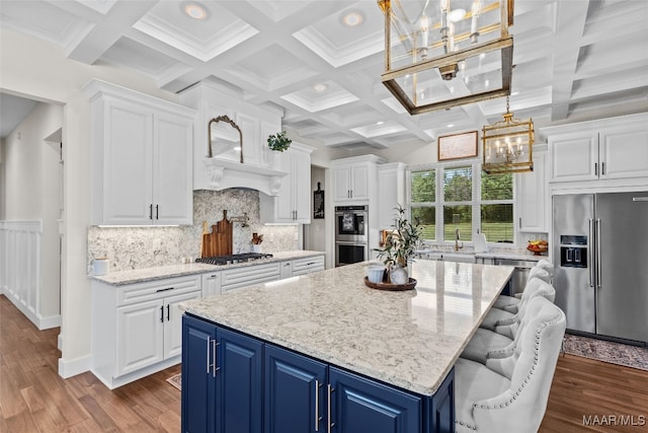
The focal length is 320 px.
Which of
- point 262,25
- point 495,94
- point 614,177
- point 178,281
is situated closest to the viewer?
point 495,94

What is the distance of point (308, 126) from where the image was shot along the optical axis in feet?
17.4

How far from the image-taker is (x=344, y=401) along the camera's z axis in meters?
1.16

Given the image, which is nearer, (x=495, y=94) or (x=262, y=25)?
(x=495, y=94)

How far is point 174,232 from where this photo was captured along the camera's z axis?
12.0ft

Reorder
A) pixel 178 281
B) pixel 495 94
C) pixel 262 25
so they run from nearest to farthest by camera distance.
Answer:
pixel 495 94
pixel 262 25
pixel 178 281

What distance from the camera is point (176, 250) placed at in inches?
145

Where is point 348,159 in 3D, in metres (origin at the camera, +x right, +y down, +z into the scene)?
(0.47, -1.07, 6.07)

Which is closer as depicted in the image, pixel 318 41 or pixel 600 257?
pixel 318 41

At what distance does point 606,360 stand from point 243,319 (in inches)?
148

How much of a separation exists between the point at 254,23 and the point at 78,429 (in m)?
3.10

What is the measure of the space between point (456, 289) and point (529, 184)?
11.0 ft

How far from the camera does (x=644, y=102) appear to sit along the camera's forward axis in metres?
4.14

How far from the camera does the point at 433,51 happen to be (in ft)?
4.80

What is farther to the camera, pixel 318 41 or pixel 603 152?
pixel 603 152

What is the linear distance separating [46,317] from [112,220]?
2432 mm

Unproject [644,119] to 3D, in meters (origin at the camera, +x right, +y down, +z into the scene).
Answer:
(3.58, -1.09, 3.59)

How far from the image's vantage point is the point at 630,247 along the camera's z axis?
3615 millimetres

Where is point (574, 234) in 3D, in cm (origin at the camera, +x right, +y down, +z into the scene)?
(305, 22, 391)

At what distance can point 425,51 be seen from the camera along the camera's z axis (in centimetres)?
146

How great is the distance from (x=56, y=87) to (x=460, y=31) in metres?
3.33

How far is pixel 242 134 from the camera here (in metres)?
4.03

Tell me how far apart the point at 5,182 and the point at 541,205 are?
9.08m
